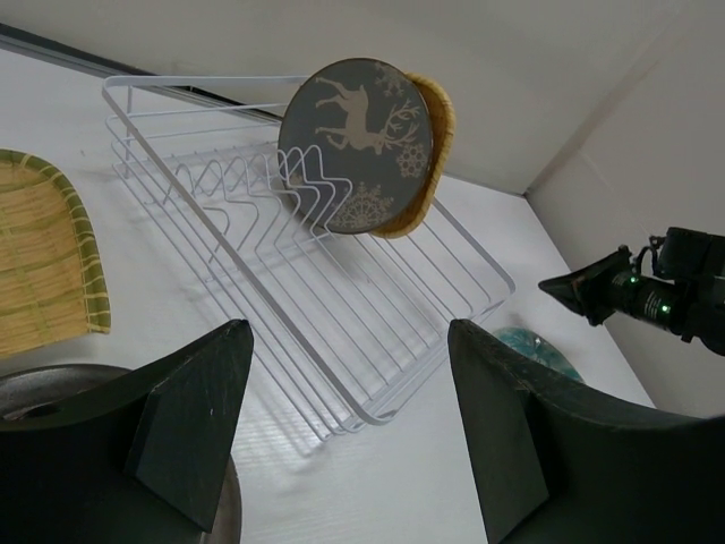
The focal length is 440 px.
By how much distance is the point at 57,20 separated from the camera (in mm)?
540

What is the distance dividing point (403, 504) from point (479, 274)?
0.41 meters

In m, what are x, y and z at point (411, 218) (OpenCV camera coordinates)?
(0.056, -0.073, 0.538)

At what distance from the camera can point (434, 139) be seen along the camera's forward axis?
0.51 meters

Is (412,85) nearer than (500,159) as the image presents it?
Yes

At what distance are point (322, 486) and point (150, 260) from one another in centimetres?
27.5

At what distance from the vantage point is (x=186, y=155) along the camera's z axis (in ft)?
1.84

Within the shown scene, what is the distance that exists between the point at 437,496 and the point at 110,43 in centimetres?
68.2

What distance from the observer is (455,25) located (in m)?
0.69

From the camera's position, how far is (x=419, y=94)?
1.650 ft

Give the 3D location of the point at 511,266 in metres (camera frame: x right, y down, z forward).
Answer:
(0.264, -0.021, 0.801)

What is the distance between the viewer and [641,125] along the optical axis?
856mm

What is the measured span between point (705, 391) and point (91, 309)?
898 millimetres

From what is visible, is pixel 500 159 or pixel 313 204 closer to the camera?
pixel 313 204

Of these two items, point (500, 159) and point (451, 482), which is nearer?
point (451, 482)

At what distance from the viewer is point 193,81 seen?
1.821 feet

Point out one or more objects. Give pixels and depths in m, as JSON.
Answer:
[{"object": "rack", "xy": [340, 295], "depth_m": 0.547}]

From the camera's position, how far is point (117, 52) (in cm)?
58.8
